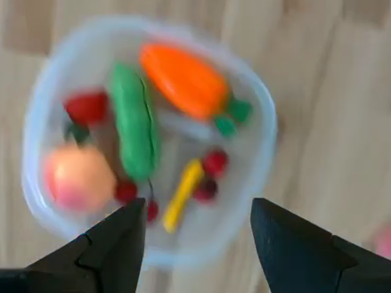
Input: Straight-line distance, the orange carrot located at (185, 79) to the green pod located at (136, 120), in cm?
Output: 4.5 centimetres
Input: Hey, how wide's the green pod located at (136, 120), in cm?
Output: 2.7 centimetres
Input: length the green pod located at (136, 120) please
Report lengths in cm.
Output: 8.9 centimetres
